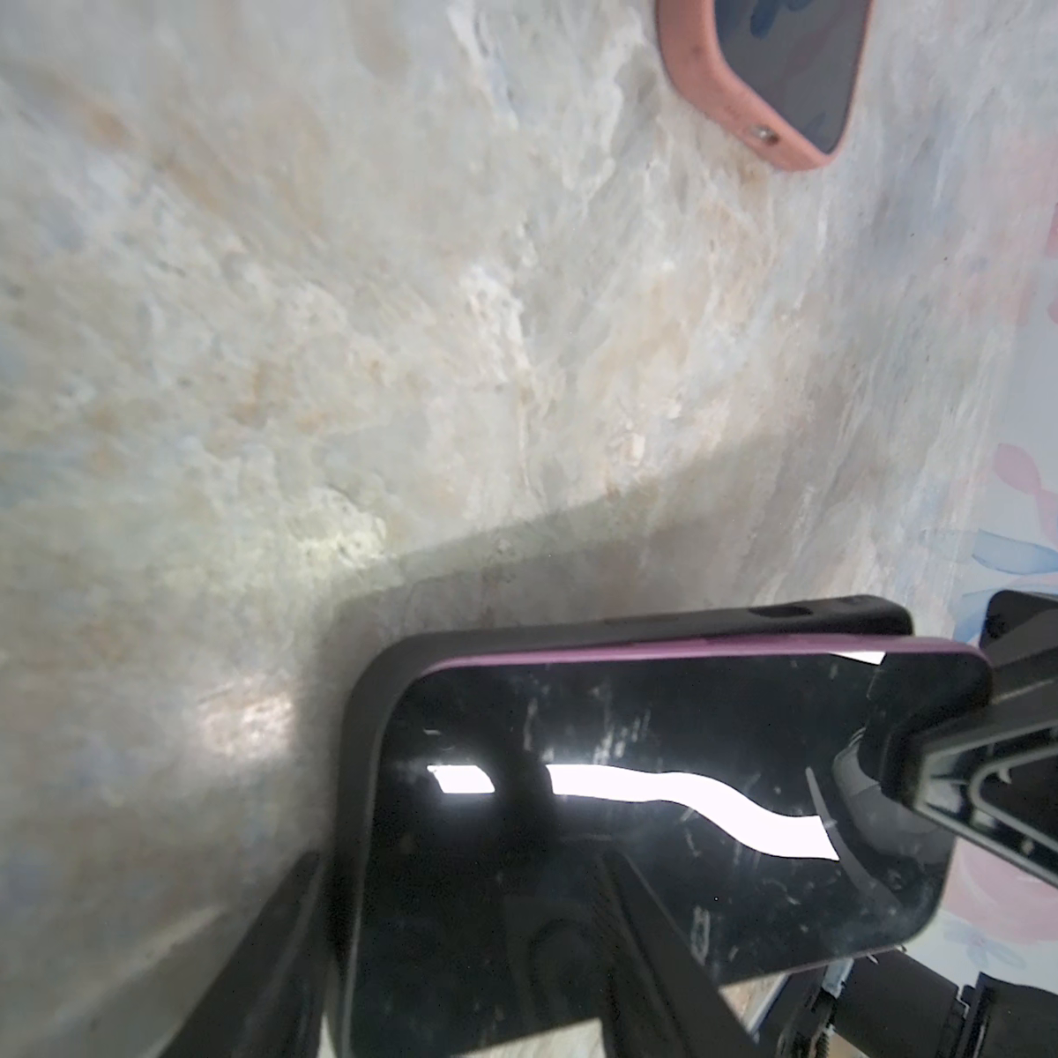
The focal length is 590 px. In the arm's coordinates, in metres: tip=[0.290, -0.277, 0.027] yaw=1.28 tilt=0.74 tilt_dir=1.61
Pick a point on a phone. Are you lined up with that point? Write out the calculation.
Phone: at (763, 60)
Going straight down, the gripper lands at: (456, 883)
Gap right in the image ~ 0.083 m
Gap up in the image ~ 0.131 m
Image right, in the arm's axes = (cos(yaw), sin(yaw)) = (cos(1.28), sin(1.28)) = (0.287, 0.958)
Image up, in the arm's axes = (-sin(yaw), cos(yaw)) = (-0.958, 0.287)
Move = gap right * image right + gap up * image up = 0.083 * (0.287, 0.958) + 0.131 * (-0.958, 0.287) = (-0.102, 0.117) m
Goal = tip + move = (0.290, -0.277) + (-0.102, 0.117) = (0.188, -0.160) m
Length of the move = sqrt((-0.102)**2 + 0.117**2) = 0.155 m
Lined up (within 0.02 m)? 0.155 >= 0.02, so no
